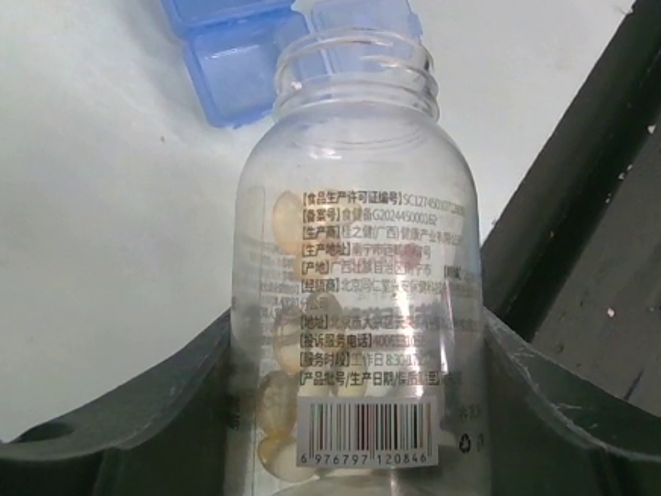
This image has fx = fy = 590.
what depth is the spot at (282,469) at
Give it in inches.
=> about 4.0 inches
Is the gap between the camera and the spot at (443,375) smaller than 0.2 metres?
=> yep
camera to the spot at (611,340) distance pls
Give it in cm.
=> about 25.8 centimetres
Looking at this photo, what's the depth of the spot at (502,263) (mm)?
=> about 245 millimetres
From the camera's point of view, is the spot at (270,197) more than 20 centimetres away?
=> nope
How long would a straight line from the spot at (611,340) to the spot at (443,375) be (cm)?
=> about 18.7 centimetres
